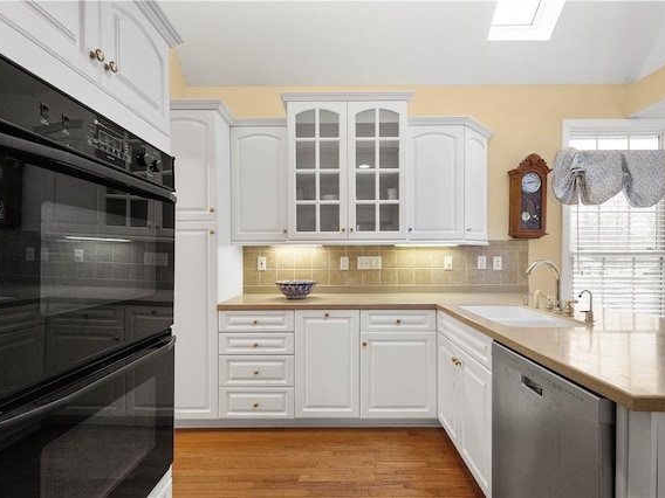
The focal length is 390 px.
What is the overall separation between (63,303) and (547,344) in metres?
1.44

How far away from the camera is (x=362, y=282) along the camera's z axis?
10.4ft

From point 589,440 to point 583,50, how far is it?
304 centimetres

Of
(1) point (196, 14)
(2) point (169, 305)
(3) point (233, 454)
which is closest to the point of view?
(2) point (169, 305)

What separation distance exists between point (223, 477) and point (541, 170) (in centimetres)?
305

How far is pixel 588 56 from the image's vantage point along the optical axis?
2.96 metres

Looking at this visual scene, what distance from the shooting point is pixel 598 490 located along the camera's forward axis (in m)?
0.98

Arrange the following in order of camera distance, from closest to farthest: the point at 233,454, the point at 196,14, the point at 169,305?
the point at 169,305 → the point at 233,454 → the point at 196,14

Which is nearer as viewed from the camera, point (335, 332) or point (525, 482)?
point (525, 482)

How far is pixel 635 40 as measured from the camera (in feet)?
9.37

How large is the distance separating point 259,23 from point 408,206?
1.71 m

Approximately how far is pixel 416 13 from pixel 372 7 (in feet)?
1.02

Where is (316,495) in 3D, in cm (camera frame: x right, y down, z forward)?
(-8, 123, 192)

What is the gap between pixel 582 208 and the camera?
3.13 meters

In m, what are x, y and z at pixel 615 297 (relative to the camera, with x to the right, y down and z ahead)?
(2.29, 0.39, 3.13)

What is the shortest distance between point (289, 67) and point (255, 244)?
143cm

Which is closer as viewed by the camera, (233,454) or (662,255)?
(233,454)

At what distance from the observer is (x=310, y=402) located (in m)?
2.57

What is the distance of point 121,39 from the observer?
43.9 inches

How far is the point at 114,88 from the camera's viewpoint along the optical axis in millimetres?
1073

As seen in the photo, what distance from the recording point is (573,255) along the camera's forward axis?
315cm

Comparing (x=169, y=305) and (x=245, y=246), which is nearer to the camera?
(x=169, y=305)

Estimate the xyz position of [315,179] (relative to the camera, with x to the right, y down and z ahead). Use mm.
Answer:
(-125, -509, 2820)
